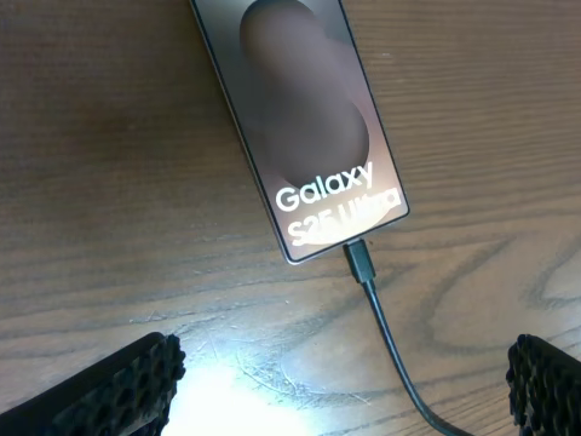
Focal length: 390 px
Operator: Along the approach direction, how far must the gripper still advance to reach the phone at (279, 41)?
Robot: Something like 5.9 inches.
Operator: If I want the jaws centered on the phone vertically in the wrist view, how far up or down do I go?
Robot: Shift 2.6 inches up to line up.
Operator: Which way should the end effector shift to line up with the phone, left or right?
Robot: Left, I think.
